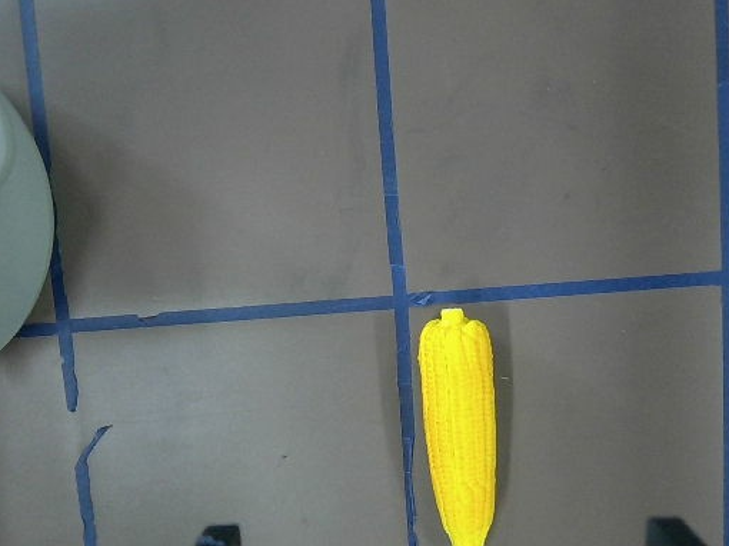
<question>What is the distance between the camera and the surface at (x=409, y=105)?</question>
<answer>46.8 centimeters</answer>
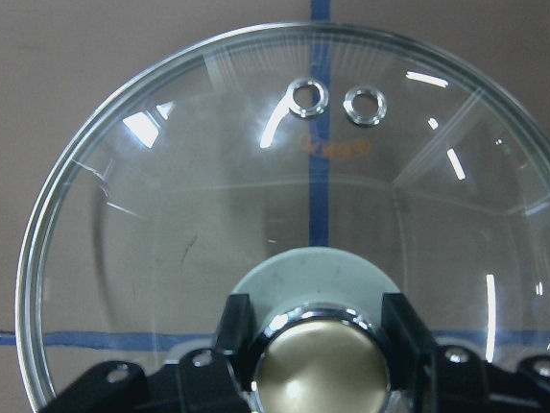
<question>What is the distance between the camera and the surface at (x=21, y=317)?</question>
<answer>18.2 centimeters</answer>
